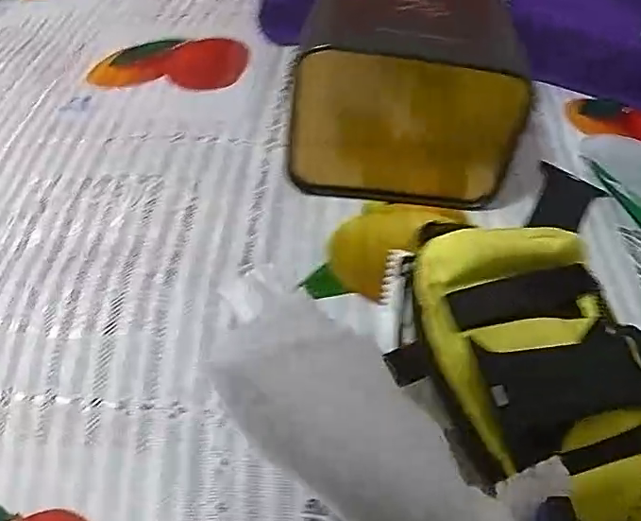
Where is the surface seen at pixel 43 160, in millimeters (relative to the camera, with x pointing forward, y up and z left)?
(226, 46, 120)

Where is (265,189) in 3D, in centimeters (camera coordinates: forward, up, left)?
(21.8, 2.7, 2.1)

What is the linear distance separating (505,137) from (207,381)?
0.414 feet

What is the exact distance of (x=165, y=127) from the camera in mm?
241

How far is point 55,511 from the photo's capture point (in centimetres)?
13.4

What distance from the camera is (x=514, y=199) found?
0.741 feet

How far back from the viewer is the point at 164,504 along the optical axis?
13.8cm

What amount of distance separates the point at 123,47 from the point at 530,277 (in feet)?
0.810

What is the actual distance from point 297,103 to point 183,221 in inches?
2.23

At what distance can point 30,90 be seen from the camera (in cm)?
26.2

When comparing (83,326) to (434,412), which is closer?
(434,412)

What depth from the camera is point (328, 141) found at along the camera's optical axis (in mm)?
201

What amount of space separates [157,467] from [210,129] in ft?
0.475

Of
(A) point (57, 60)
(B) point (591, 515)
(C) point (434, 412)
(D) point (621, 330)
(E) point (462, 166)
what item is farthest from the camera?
(A) point (57, 60)

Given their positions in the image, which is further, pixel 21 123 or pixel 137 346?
pixel 21 123

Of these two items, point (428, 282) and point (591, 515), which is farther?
point (428, 282)

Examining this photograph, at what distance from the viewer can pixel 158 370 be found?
0.163m

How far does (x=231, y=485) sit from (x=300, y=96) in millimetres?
121

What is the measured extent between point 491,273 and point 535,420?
44 mm

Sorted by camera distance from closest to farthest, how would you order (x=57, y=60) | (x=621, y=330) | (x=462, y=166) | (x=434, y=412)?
(x=434, y=412), (x=621, y=330), (x=462, y=166), (x=57, y=60)

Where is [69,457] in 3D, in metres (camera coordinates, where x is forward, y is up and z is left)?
(0.144, -0.049, 0.072)

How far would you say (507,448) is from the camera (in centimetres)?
12.4

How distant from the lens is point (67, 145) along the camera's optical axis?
23.3cm
